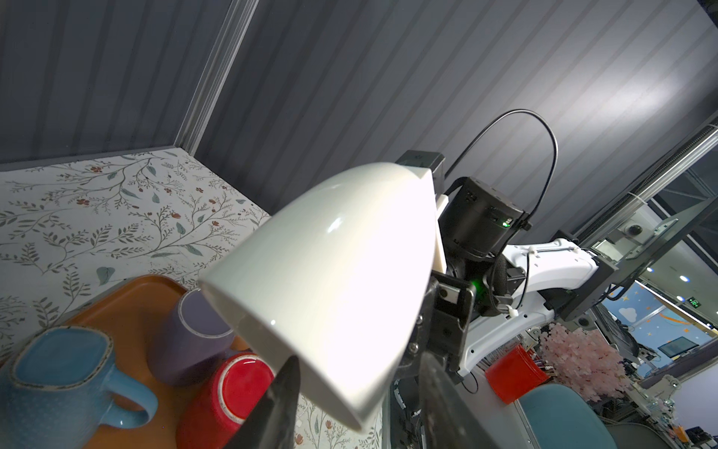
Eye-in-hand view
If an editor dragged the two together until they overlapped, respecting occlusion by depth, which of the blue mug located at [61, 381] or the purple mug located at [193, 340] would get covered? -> the purple mug
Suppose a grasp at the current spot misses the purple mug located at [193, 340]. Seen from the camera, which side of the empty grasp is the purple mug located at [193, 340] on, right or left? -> left
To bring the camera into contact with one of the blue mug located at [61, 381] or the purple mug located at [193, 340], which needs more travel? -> the purple mug
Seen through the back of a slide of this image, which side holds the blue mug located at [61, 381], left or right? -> right
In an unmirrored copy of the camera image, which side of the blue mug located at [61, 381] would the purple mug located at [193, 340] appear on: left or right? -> right
